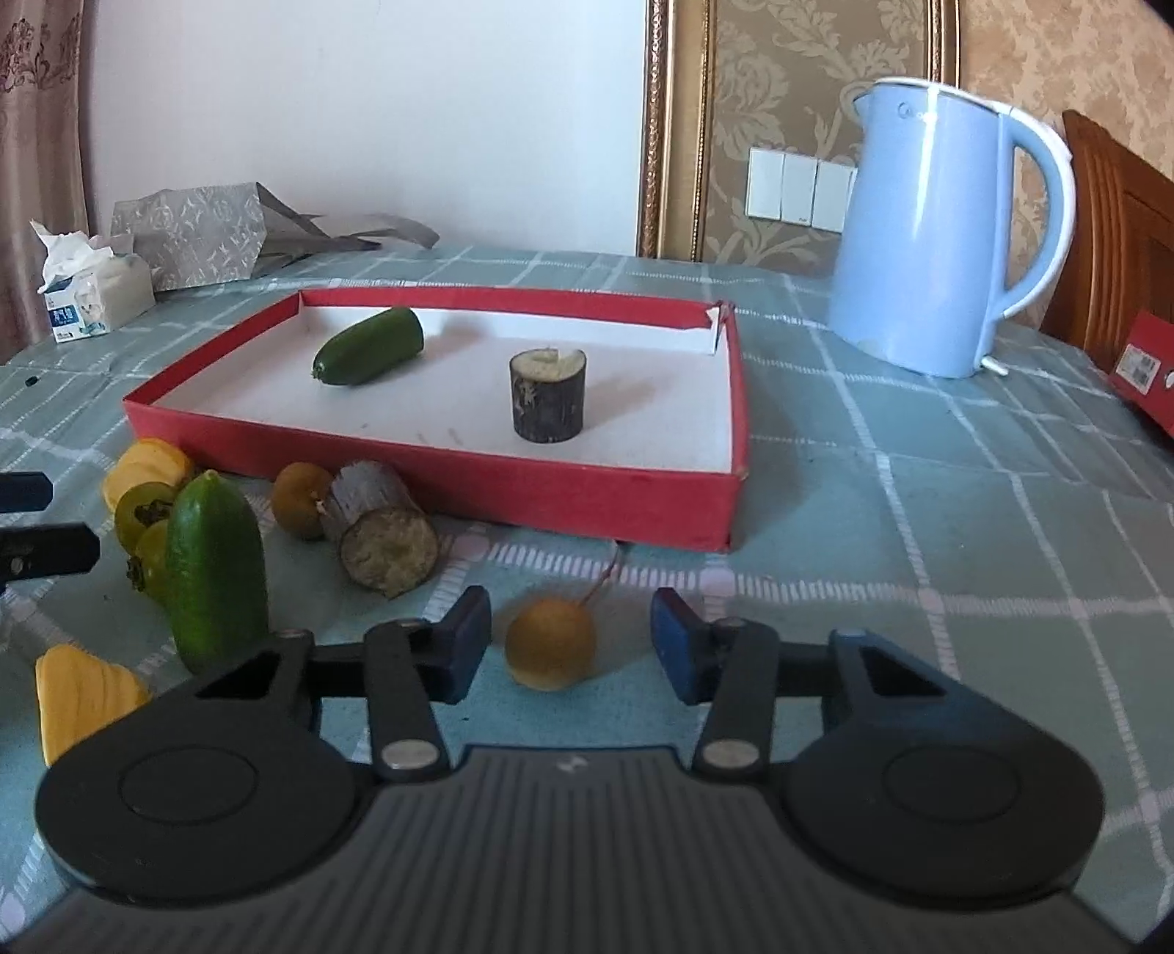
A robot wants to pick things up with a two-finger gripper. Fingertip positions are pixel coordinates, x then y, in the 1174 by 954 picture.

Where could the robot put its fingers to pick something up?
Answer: [[473, 660], [629, 664]]

